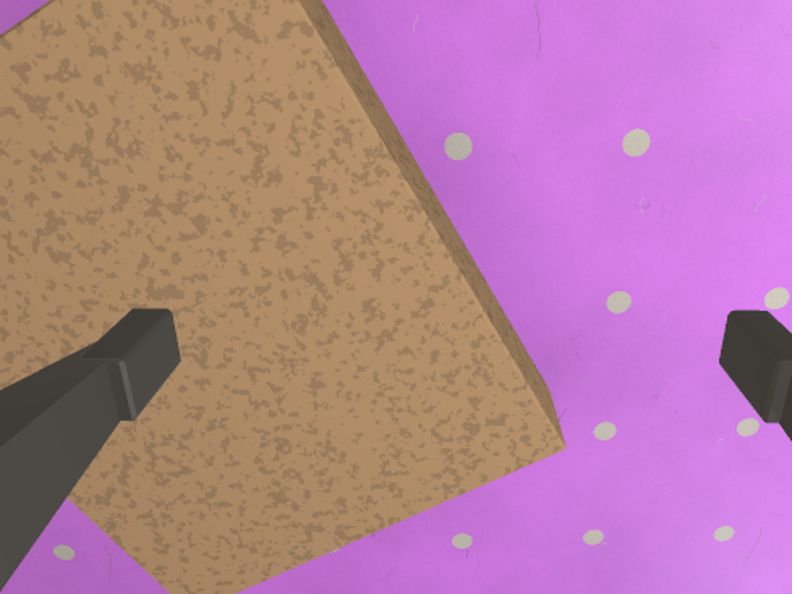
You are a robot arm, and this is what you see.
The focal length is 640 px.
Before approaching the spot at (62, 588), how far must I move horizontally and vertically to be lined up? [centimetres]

15.1 to the left; 15.7 down

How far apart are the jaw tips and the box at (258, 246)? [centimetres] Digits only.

7.4

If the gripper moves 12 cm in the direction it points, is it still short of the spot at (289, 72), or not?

no

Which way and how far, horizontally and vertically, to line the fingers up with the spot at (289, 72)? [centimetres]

3.5 to the left; 3.6 up

